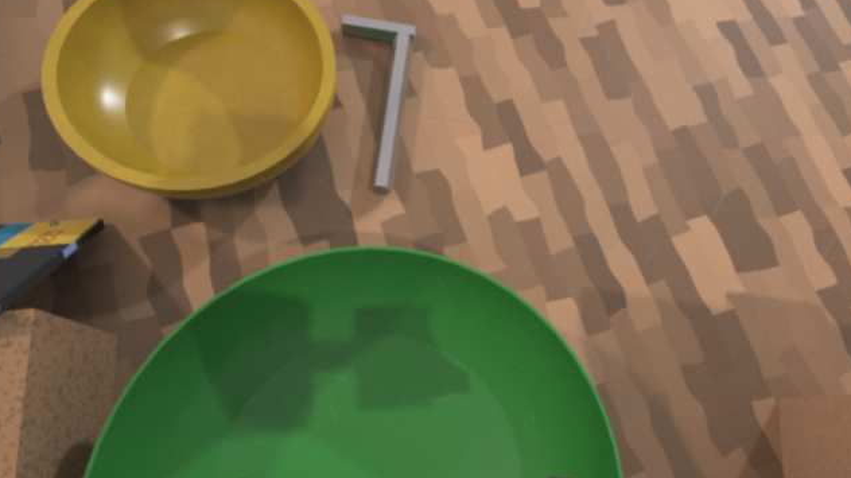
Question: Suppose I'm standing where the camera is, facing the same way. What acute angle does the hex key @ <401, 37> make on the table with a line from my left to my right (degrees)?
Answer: 84°.

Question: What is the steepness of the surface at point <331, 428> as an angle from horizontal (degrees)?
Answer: 0°.

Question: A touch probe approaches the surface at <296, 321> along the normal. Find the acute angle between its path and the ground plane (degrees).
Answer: 44°.

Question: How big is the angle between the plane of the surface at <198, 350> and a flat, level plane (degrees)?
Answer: 65°.

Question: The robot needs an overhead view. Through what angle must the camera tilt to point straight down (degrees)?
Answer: 19°.

